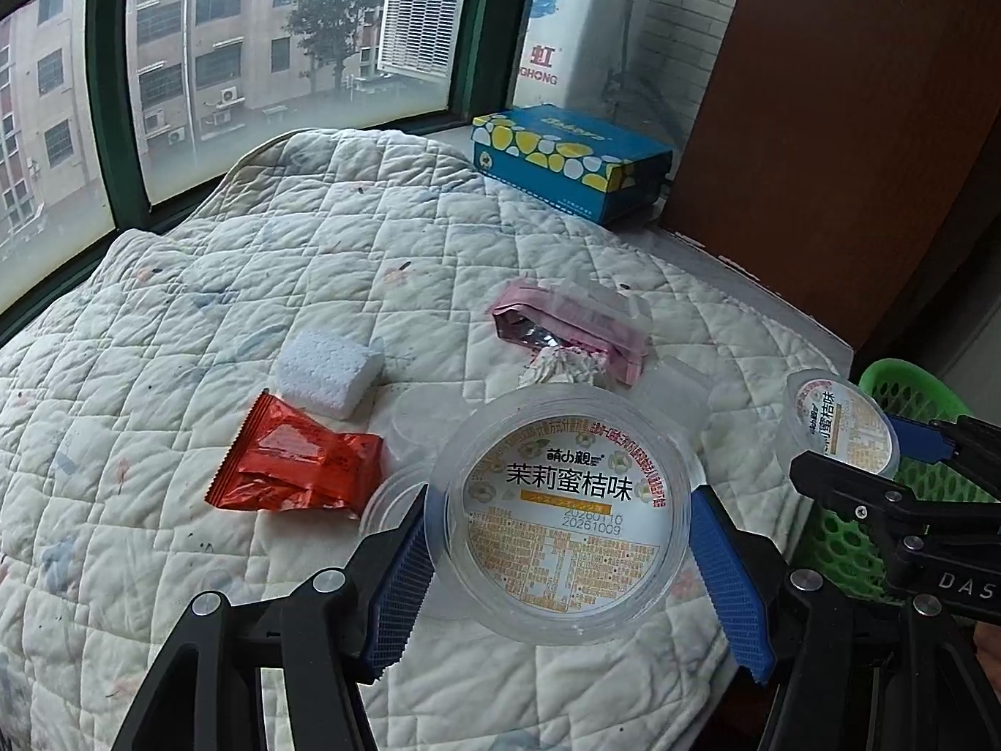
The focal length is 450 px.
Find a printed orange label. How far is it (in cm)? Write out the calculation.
Position in the image: (568, 529)
Endpoints: (498, 584), (639, 444)
Span in pixels = √((639 - 498)² + (584 - 444)²) = 199 px
Physical span ≈ 5.3 cm
Distance = focal length × physical span / span in pixels = 450 × 5.3 / 199 = 12.0 cm
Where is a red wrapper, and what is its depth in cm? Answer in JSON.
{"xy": [294, 460], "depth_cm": 21.6}
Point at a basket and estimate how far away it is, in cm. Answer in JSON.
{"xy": [909, 386], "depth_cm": 37.2}
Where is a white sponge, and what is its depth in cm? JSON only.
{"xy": [320, 368], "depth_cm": 26.6}
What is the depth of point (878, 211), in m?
0.36
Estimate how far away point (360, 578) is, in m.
0.08
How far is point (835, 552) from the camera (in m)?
0.30
